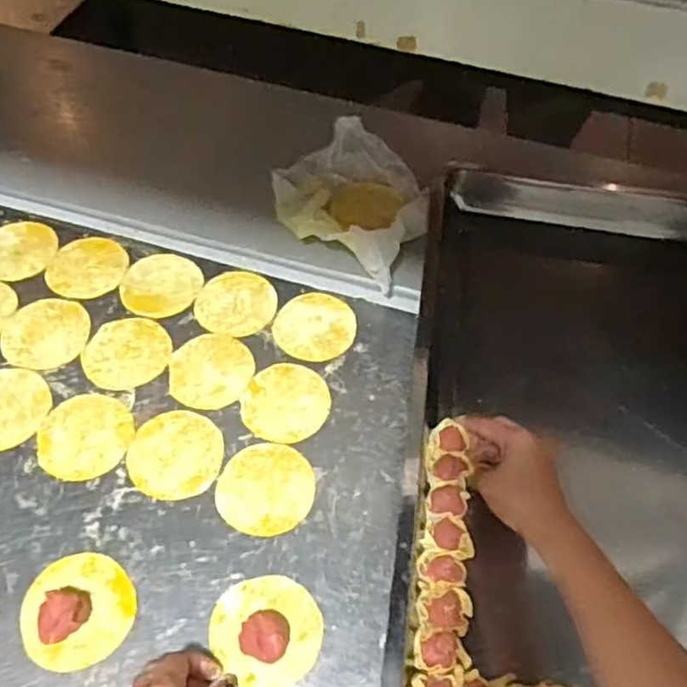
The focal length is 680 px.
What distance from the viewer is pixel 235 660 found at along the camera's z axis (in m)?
0.51

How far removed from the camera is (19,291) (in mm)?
695

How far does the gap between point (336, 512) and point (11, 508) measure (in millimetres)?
270

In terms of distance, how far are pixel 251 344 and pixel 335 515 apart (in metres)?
0.20

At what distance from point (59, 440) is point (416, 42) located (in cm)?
45.3

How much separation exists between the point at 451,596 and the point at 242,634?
0.521 ft

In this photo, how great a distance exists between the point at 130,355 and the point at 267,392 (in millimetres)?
140

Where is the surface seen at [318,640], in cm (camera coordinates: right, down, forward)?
(-1.9, 22.6, 51.9)

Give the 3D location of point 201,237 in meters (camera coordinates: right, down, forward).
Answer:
(-0.161, -0.120, 0.763)

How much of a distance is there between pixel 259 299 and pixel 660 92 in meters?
0.41

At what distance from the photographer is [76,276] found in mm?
710

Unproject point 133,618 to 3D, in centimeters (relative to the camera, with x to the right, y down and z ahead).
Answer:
(-16.1, 21.1, 52.3)

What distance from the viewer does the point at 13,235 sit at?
738 mm

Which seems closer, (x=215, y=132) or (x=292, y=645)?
(x=292, y=645)

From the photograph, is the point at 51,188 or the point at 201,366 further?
the point at 51,188

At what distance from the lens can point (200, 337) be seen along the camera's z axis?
0.68m

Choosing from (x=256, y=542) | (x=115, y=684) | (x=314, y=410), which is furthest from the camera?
(x=314, y=410)

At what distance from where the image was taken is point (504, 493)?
1.691 feet

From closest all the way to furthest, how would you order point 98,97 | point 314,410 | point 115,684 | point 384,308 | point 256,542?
point 115,684, point 256,542, point 314,410, point 384,308, point 98,97

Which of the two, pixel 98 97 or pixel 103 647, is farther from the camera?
pixel 98 97

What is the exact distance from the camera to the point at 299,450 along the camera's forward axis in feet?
2.00

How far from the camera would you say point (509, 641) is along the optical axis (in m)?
0.61

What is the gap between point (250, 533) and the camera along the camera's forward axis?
0.57m
